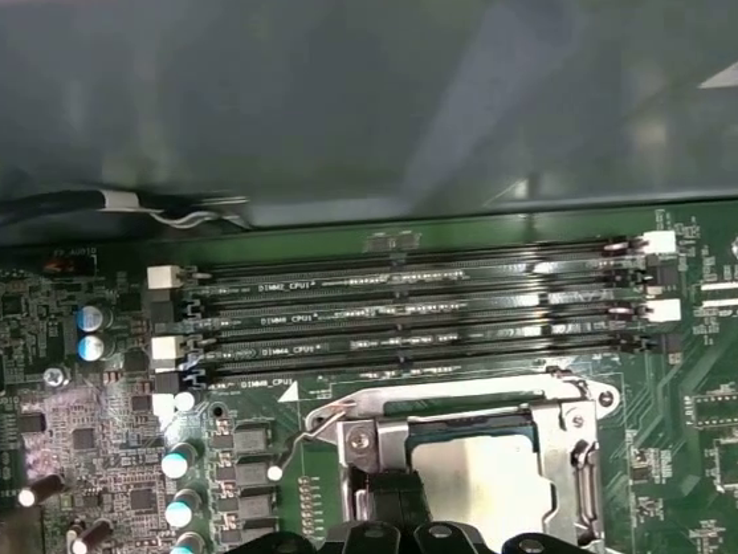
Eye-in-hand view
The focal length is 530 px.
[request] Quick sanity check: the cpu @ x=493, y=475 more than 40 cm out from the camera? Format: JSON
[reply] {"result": false}
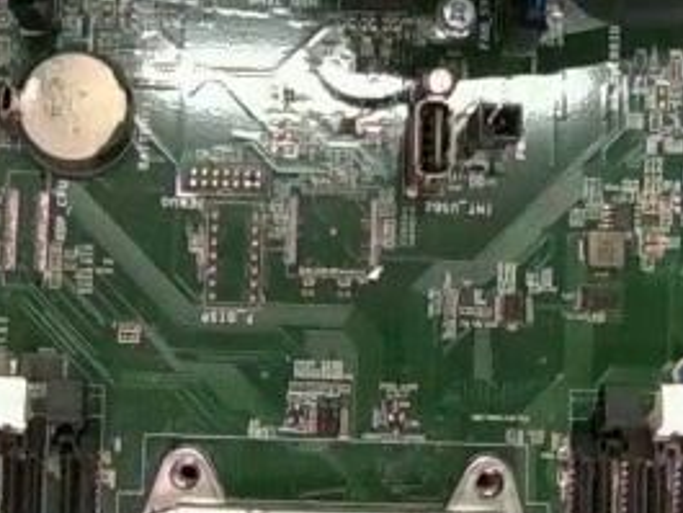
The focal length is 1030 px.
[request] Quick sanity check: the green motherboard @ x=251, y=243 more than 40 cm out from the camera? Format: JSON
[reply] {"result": false}
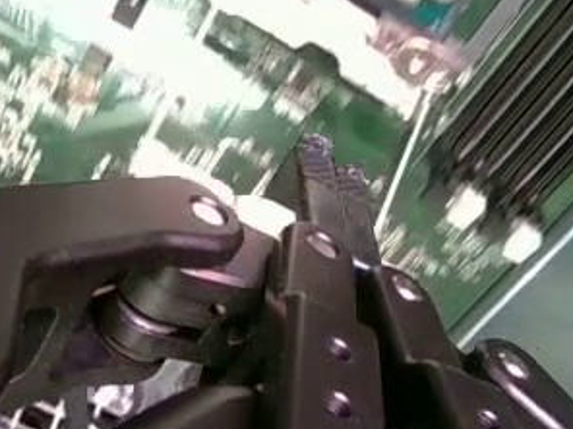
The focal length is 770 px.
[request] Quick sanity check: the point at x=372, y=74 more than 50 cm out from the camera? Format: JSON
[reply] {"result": false}
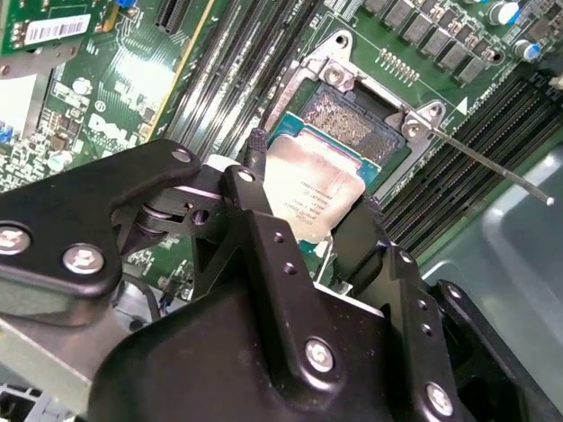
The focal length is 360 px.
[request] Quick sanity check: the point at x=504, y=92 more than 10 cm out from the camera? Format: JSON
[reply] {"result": true}
